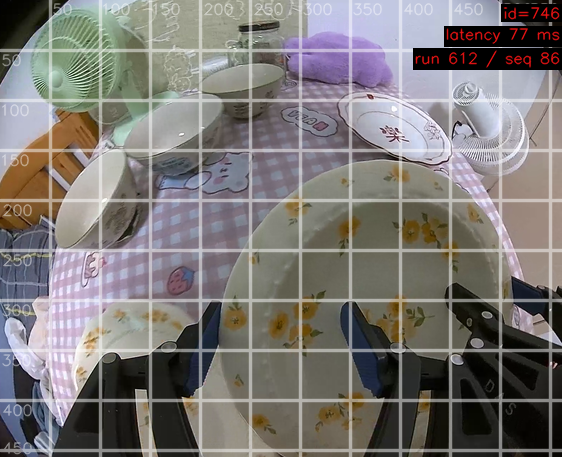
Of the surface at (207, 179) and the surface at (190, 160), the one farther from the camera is the surface at (207, 179).
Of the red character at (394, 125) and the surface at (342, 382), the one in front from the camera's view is the surface at (342, 382).
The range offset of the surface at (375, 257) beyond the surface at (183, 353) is 2 inches.
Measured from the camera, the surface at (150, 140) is 9 inches away.
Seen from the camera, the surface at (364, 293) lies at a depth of 5 inches.
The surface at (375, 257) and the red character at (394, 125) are 10 inches apart.
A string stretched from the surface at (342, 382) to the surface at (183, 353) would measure 4 inches.
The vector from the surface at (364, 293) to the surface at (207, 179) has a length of 8 inches.
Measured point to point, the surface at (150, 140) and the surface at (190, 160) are 3 inches apart.
